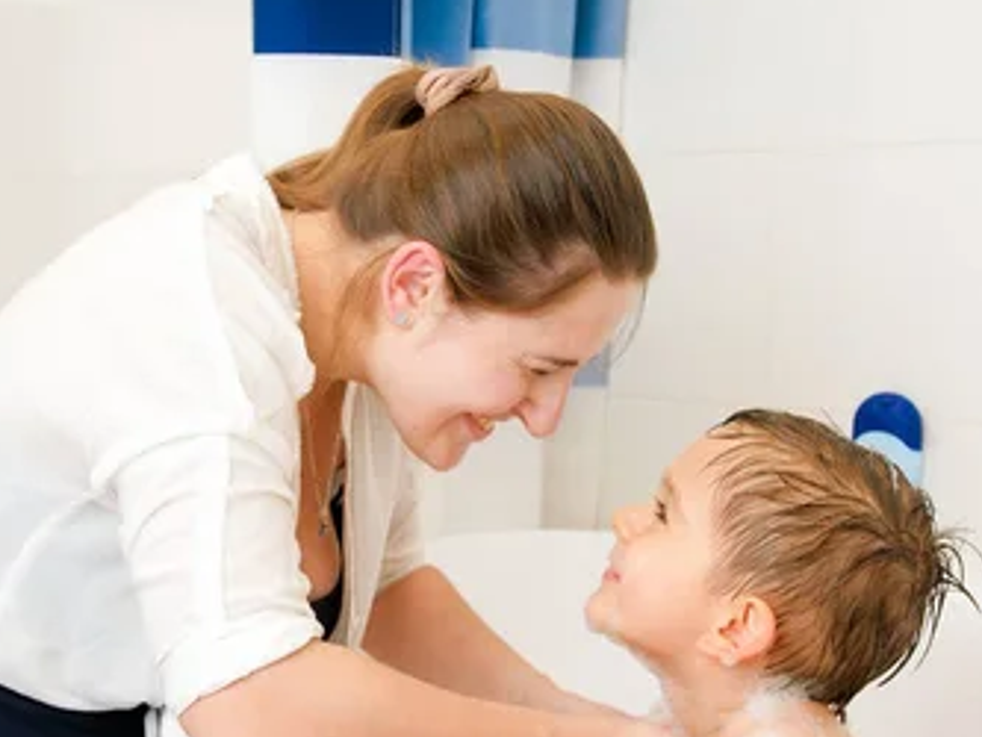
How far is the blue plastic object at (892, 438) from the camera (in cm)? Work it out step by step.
Opposite edges: (909, 398), (910, 480)
Actual span ~ 9.0 cm
Span in pixels = sqrt((910 - 909)**2 + (480 - 398)**2) = 82 px
Focal length ~ 1450 px
Distance from the camera = focal length * actual span / span in pixels = 1450 * 9.0 / 82 = 159.1 cm
